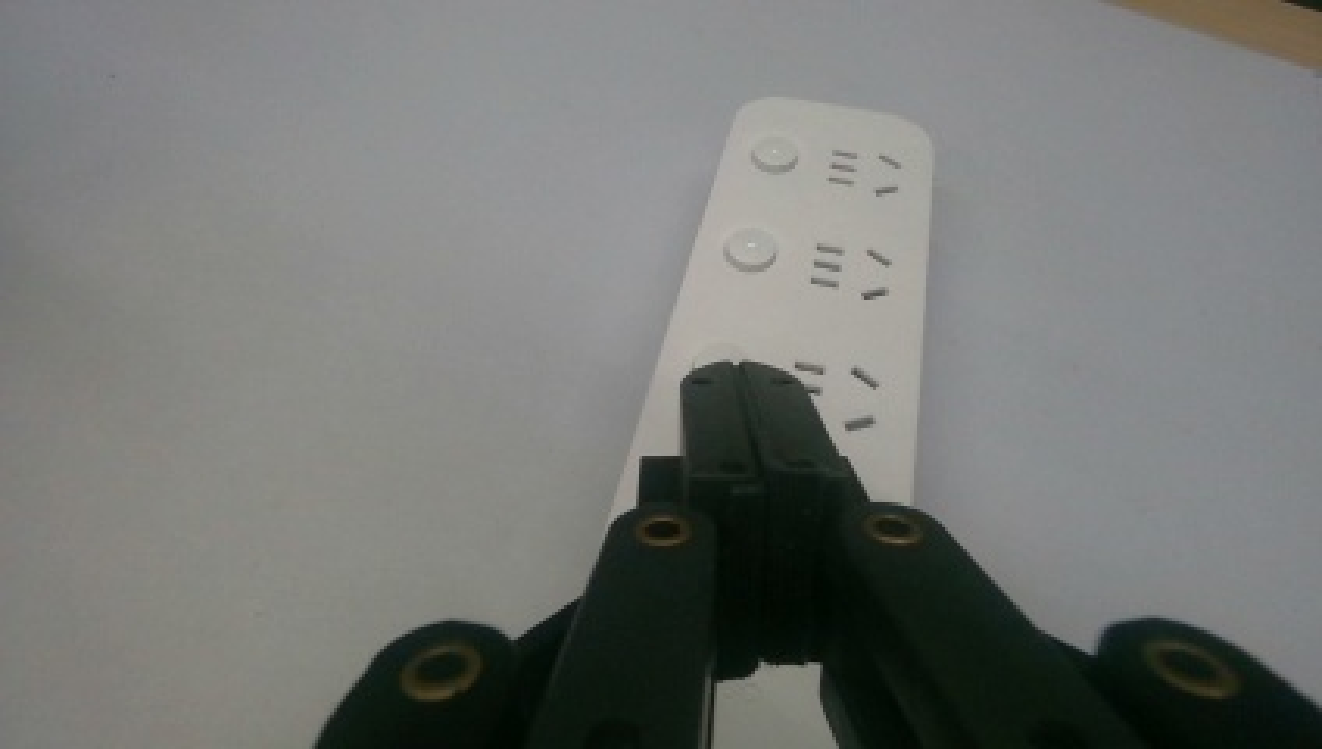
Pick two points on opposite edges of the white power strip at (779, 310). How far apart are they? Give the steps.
Real span ~ 7.0 cm
Endpoints: (679, 304), (921, 320)
Span in pixels = sqrt((921 - 679)**2 + (320 - 304)**2) = 243 px
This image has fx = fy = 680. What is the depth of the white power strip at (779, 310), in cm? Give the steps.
Distance = focal length * real span / span in pixels = 680 * 7.0 / 243 = 19.6 cm
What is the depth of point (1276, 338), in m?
0.226
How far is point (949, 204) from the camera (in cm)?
25.9
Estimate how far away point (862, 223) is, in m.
0.214
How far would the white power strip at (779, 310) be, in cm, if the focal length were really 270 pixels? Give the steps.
Distance = focal length * real span / span in pixels = 270 * 7.0 / 243 = 7.8 cm
